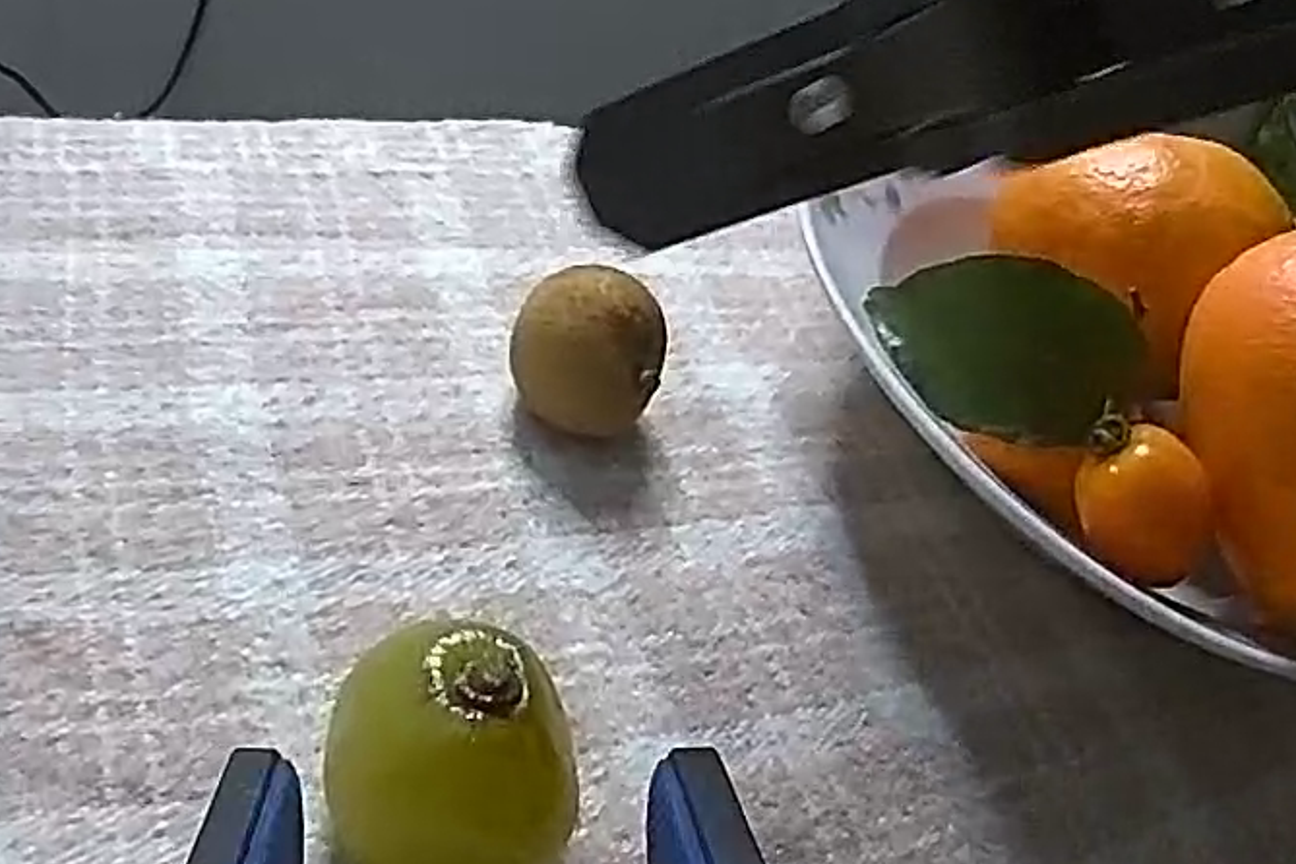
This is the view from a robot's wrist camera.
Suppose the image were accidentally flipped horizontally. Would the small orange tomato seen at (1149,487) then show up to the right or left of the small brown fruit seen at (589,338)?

left

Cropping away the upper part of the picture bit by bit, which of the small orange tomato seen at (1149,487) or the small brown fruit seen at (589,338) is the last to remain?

the small orange tomato

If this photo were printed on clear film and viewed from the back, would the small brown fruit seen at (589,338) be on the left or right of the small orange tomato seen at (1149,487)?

right

